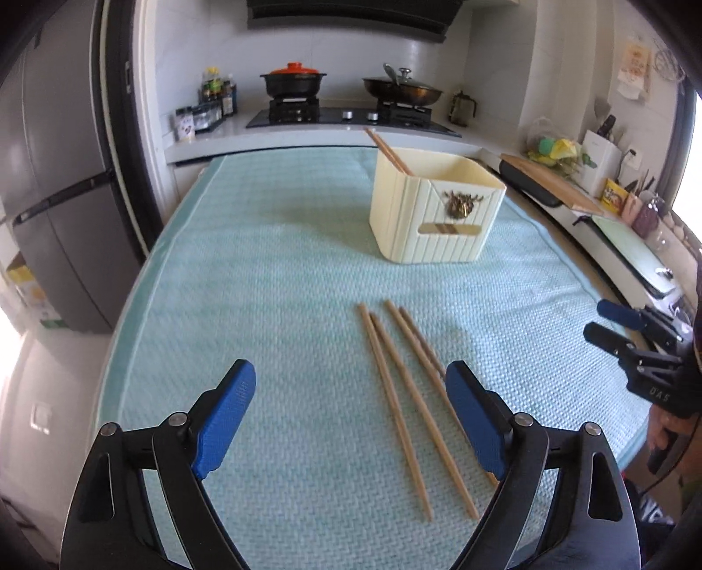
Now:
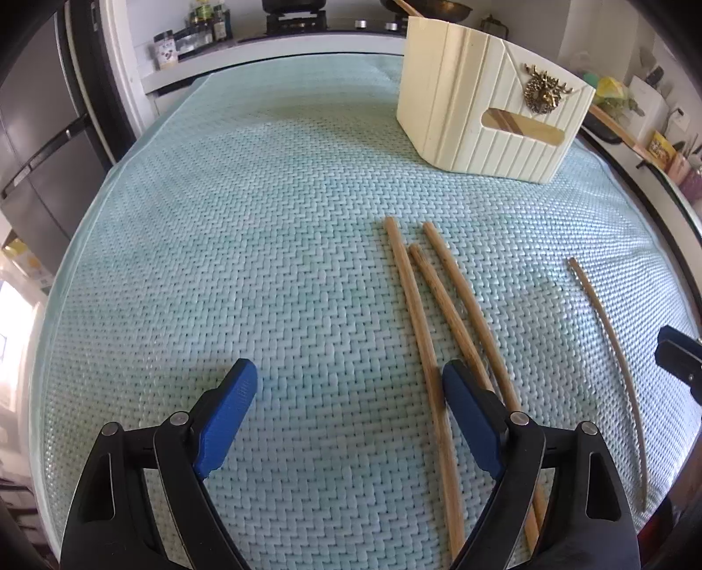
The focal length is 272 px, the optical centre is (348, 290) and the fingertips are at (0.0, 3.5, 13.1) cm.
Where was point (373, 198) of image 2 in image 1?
[351, 285]
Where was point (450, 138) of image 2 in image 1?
[399, 244]
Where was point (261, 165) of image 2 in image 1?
[281, 259]
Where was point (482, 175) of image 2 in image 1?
[422, 263]
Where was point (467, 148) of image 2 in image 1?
[410, 249]
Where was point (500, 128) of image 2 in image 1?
[432, 232]
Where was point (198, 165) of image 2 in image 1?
[237, 252]
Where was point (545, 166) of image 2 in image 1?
[469, 250]
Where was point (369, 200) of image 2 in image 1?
[348, 286]
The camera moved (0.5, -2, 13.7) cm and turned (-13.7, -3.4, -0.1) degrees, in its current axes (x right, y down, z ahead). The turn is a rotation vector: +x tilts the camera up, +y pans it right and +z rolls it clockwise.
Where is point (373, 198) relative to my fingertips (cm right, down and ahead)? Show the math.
Match in image 1: (351, 285)
Lens distortion: too large to triangulate
Estimated depth ~ 18.0 cm
Right of the camera ~ 1.7 cm
Down from the camera ~ -6.4 cm
From the fingertips = (right, down, depth) - fingertips = (1.7, -6.4, 18.0) - (0.0, 3.5, 13.1) = (1.7, -9.9, 4.9) cm
Between the fingers? no
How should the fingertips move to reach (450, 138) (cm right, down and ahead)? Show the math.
Match in image 1: (399, 244)
Lens distortion: too large to triangulate
Estimated depth ~ 17.6 cm
Right of the camera ~ 7.9 cm
Down from the camera ~ -11.7 cm
From the fingertips = (right, down, depth) - fingertips = (7.9, -11.7, 17.6) - (0.0, 3.5, 13.1) = (7.9, -15.2, 4.5) cm
Between the fingers? no
